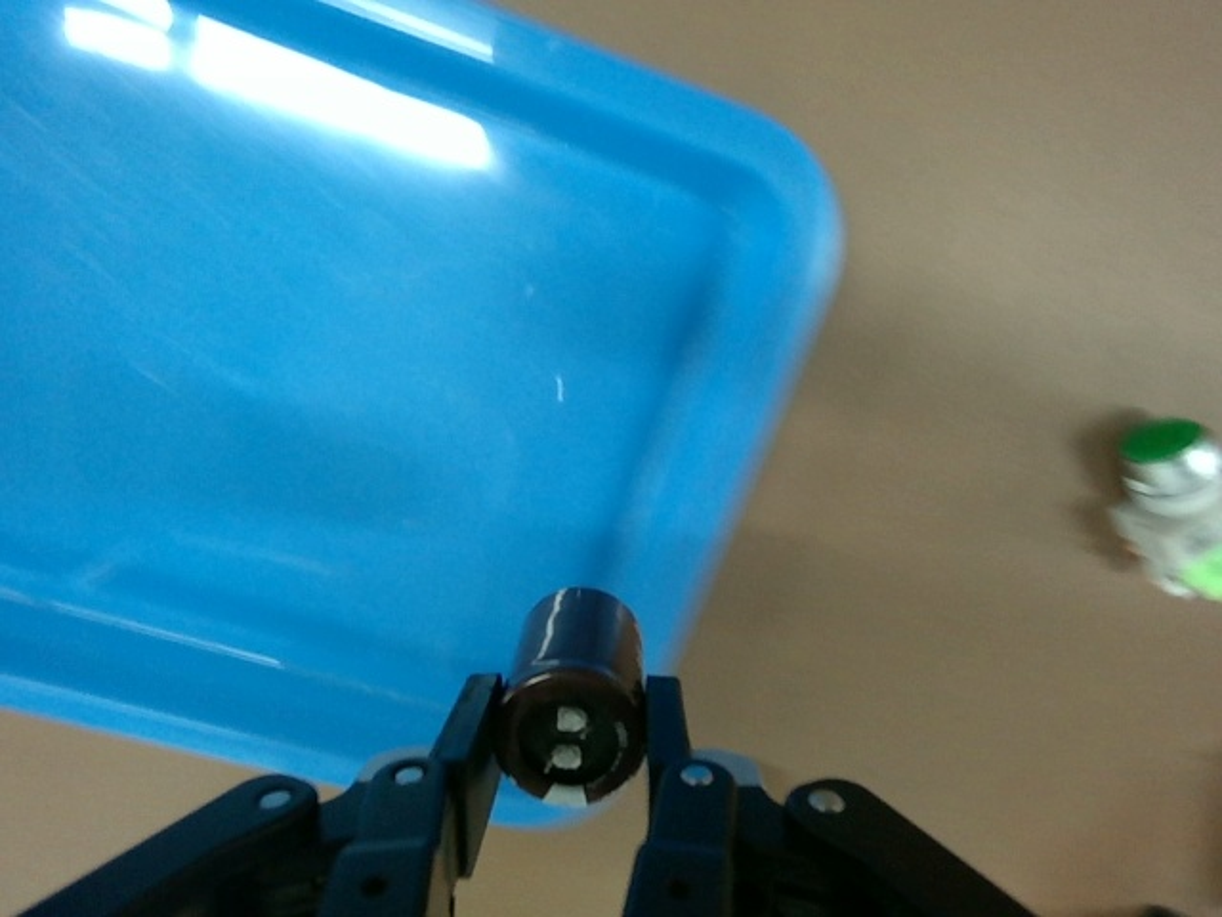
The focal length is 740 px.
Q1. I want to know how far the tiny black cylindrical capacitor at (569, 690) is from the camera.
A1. 14.2 cm.

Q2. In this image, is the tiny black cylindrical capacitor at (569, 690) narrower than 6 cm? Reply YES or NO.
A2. YES.

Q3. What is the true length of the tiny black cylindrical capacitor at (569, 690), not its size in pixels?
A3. 4.7 cm.

